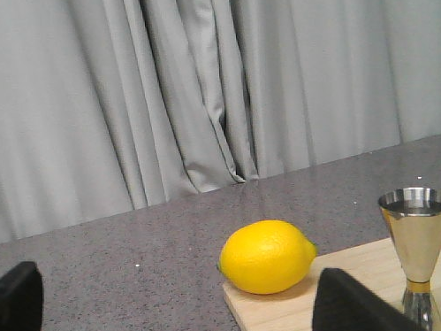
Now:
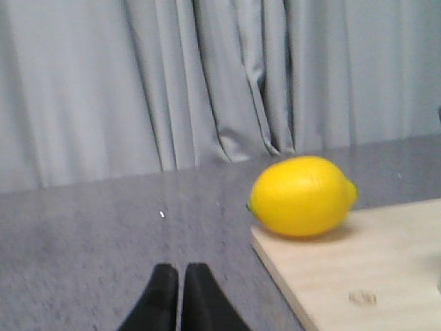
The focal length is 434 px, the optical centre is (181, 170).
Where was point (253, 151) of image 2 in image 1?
[220, 182]
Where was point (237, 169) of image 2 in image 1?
[206, 203]
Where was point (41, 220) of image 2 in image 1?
hidden
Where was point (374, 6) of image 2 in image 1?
[320, 36]
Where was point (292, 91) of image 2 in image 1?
[252, 123]
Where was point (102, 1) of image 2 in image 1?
[60, 55]
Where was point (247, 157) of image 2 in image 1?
[214, 188]
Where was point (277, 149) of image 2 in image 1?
[243, 177]
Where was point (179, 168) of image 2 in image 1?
[151, 205]
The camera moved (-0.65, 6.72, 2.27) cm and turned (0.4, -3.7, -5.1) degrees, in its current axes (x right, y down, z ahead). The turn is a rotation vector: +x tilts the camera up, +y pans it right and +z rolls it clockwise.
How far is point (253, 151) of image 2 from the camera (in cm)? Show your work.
Match in image 1: (220, 182)
Lens distortion: small
With the camera's turn undone = (220, 182) rotated by (-0.4, 3.7, 5.1) degrees = (247, 190)
Parallax in y = 190 - 151 = 39 px
Pixels from centre = 190 - 170 = 20 px
Depth = (focal length · move down - pixels from centre · move ahead) / parallax = (434 · 6.72 - 20 · 2.27) / 39 = (2916.48 - 45.4) / 39 = 2871.08 / 39 = 73.6 cm
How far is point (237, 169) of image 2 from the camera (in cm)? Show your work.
Match in image 1: (206, 203)
Lens distortion: small
With the camera's turn undone = (206, 203) rotated by (-0.4, 3.7, 5.1) degrees = (231, 210)
Parallax in y = 210 - 169 = 41 px
Pixels from centre = 210 - 170 = 40 px
Depth = (focal length · move down - pixels from centre · move ahead) / parallax = (434 · 6.72 - 40 · 2.27) / 41 = (2916.48 - 90.8) / 41 = 2825.68 / 41 = 68.9 cm
